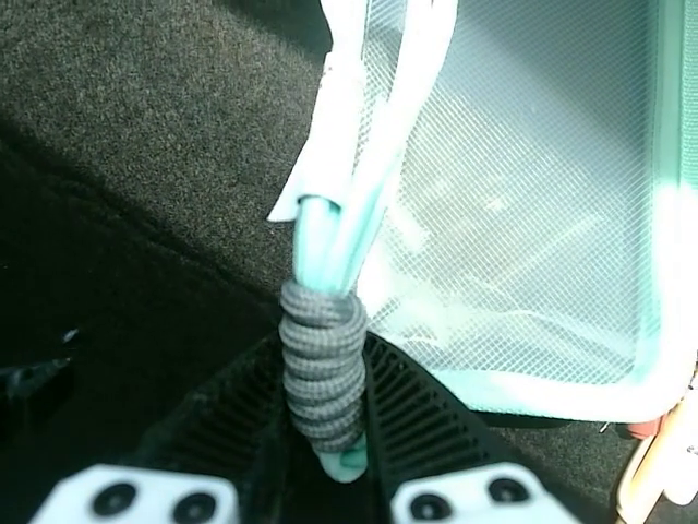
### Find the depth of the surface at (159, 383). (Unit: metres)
Close to 0.214 m.

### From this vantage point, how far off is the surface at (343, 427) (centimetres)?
Looks like 10.7 cm.

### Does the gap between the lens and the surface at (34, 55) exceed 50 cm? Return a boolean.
False

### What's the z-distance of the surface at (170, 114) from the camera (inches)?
Depth: 8.2 in.

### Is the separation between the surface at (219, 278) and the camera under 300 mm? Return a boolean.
True

